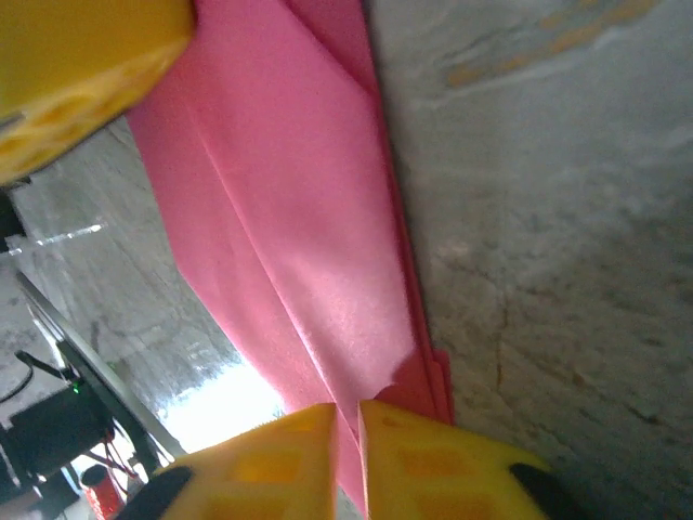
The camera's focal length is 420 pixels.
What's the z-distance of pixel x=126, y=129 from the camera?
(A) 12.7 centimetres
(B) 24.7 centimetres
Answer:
A
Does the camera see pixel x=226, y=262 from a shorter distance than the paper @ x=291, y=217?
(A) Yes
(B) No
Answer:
B
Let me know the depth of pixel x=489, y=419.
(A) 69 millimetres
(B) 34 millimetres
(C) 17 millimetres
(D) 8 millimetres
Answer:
A
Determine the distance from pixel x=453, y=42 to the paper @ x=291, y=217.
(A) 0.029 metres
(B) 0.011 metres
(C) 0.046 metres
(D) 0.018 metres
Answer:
C
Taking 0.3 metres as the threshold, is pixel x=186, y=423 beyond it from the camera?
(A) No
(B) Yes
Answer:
A
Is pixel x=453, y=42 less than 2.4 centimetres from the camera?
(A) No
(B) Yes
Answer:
A
